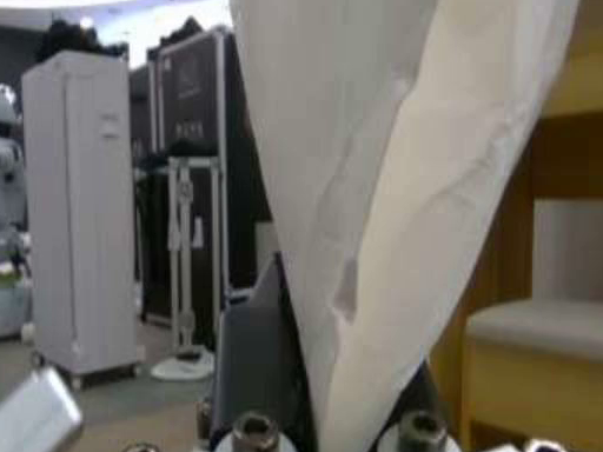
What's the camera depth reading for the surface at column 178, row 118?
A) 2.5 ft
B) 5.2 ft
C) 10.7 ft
C
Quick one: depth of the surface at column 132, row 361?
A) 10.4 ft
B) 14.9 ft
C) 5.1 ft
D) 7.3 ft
D
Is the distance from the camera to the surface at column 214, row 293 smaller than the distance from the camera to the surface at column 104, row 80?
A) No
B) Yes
A
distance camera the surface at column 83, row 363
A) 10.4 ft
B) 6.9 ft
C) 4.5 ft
B
